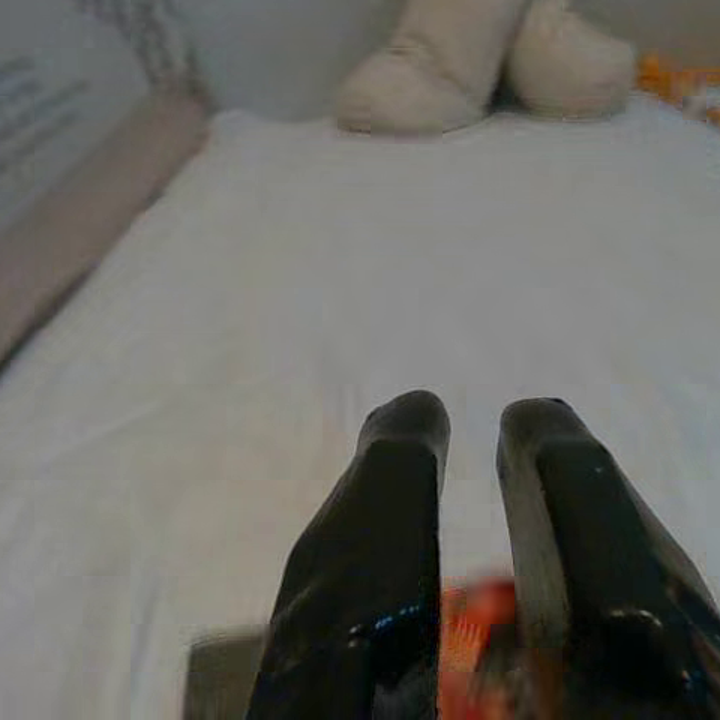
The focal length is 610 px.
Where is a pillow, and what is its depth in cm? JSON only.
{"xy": [570, 71], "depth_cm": 88.4}
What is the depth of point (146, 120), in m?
0.786
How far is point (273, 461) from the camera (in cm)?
35.4
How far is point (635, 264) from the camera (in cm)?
52.9
